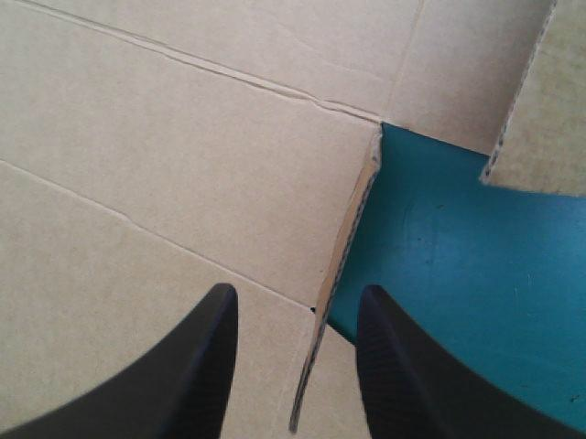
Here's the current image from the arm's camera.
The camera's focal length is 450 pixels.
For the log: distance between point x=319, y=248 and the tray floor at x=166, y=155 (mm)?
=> 101 mm
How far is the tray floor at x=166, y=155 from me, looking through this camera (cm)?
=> 25.4 cm
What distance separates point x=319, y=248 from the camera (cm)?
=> 22.8 cm
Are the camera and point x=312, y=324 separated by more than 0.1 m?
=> yep
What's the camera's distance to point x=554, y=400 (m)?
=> 0.198 m
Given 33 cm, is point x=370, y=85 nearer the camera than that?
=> yep
